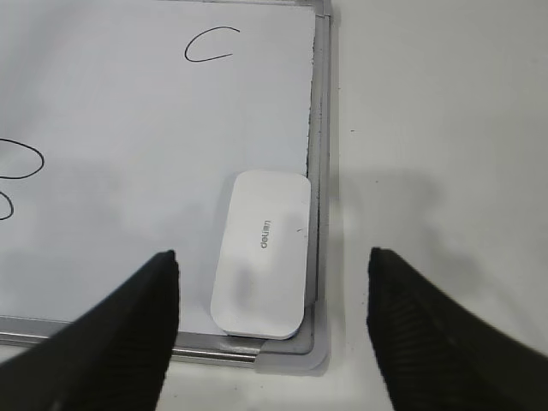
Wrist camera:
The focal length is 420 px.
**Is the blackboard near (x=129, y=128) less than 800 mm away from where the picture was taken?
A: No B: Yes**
B

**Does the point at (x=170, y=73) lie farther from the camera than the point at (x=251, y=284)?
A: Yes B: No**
A

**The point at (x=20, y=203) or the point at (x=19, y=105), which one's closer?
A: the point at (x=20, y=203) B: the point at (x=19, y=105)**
A

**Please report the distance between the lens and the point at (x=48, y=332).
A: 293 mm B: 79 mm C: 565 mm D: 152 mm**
A

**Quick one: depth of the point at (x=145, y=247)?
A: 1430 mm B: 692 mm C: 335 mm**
C

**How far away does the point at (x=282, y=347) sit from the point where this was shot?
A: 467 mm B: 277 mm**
B

